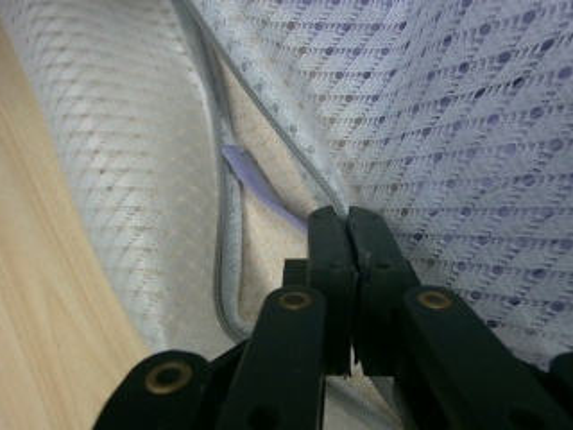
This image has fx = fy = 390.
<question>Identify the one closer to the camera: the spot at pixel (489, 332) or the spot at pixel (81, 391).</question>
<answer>That's the spot at pixel (489, 332).</answer>
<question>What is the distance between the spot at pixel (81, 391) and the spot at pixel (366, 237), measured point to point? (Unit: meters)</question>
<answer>Approximately 0.140 m.</answer>
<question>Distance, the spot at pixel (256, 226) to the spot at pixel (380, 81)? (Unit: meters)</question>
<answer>I'd say 0.066 m.</answer>
